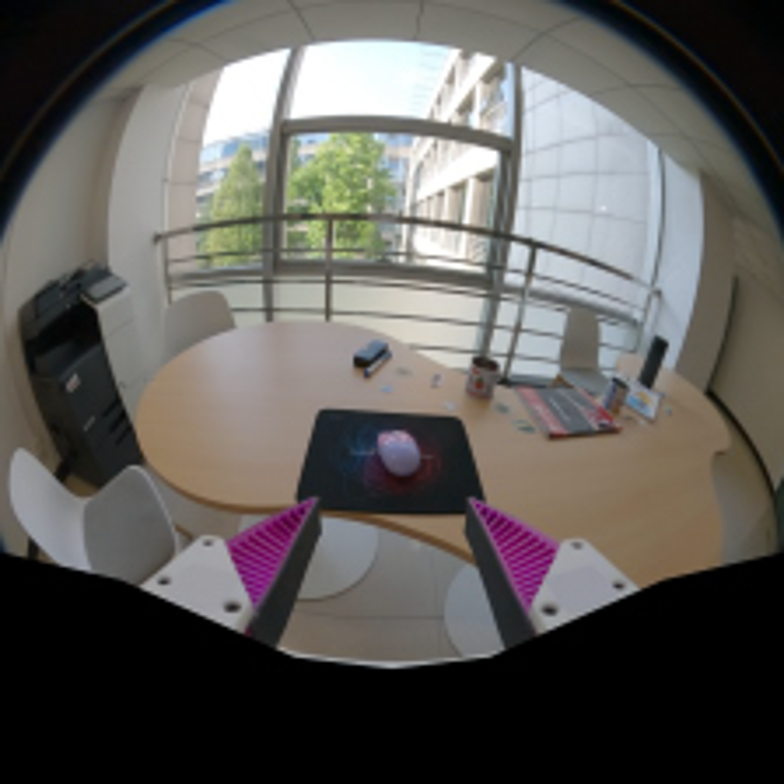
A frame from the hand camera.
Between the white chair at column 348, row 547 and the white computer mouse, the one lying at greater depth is the white chair.
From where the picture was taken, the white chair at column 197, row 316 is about 116.9 centimetres away.
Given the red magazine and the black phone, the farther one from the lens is the black phone.
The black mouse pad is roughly 29.6 centimetres across.
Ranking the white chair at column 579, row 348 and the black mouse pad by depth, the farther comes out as the white chair.
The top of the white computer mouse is 4.4 centimetres above the table.
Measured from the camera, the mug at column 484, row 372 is 68.1 centimetres away.
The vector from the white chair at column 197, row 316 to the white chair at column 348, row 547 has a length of 120.0 centimetres.
